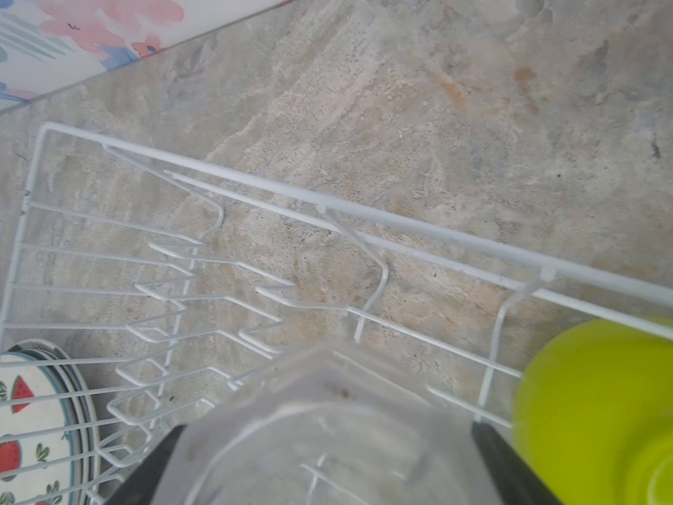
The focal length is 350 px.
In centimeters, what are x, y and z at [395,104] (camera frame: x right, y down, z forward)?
(4.2, -10.0, 25.2)

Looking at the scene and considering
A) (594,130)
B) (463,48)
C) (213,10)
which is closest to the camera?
(594,130)

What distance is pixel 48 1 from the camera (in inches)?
12.04

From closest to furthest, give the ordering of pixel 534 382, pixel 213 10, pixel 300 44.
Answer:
pixel 534 382
pixel 300 44
pixel 213 10

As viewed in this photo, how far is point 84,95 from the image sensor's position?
389 millimetres

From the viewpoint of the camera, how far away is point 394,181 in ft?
0.81

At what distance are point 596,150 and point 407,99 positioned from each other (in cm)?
11.8

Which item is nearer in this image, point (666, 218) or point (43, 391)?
point (666, 218)

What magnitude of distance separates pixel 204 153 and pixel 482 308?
0.26 m

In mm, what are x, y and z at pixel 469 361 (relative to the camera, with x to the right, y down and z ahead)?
(83, 63, 223)

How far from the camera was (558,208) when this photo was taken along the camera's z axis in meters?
0.21

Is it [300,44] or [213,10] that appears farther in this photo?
[213,10]

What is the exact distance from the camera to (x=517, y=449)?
0.18 m

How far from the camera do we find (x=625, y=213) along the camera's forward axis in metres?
0.20

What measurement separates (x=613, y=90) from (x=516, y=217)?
84 mm

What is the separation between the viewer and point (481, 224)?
0.23m

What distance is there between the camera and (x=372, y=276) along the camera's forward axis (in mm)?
250

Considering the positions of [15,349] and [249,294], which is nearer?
[249,294]

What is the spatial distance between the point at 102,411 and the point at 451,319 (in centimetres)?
33.7

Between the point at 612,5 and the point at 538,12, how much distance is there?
3.8 cm

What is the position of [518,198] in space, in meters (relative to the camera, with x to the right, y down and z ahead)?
(0.112, -0.031, 0.218)

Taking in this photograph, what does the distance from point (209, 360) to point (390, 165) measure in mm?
210

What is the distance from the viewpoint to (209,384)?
298 mm
